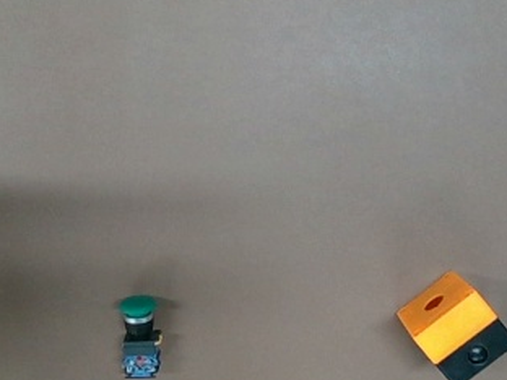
[request] Teleop here, how wide is the block at [449, 319] so I can set the jaws in centimeters?
[reply] 7.0
[request] distance from camera to the block at [449, 319] in centimeters?
[reply] 57.1
